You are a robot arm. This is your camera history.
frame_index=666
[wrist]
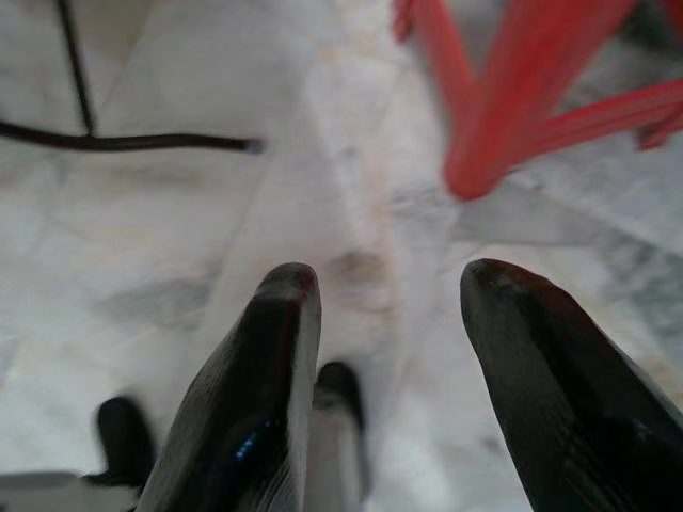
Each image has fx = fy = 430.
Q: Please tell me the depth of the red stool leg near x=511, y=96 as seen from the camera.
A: 43.2 cm
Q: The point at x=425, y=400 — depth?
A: 63.5 cm
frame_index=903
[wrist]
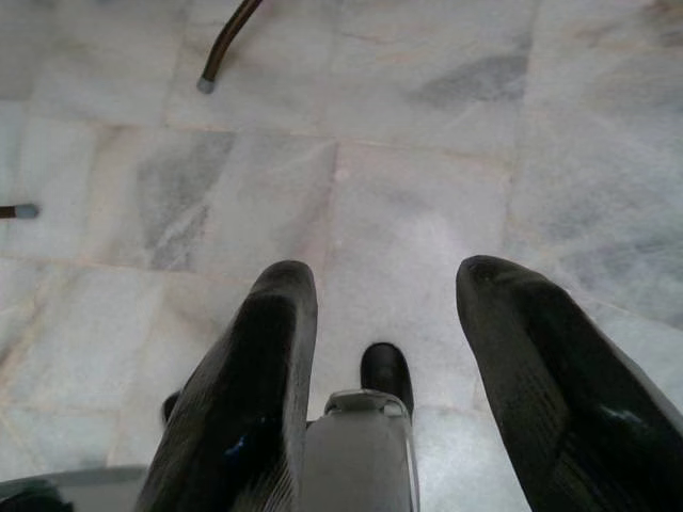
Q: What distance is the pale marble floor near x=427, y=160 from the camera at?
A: 69.5 cm
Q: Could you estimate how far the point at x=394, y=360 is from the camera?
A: 63.2 cm
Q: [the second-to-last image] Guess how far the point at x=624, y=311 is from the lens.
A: 64.9 cm
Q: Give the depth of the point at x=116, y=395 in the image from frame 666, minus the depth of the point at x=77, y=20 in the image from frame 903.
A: -21.4 cm
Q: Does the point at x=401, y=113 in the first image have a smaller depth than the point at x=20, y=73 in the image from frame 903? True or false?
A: True
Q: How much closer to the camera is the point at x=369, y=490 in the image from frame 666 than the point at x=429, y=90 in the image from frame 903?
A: 9.3 cm
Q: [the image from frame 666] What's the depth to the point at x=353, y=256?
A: 67.5 cm
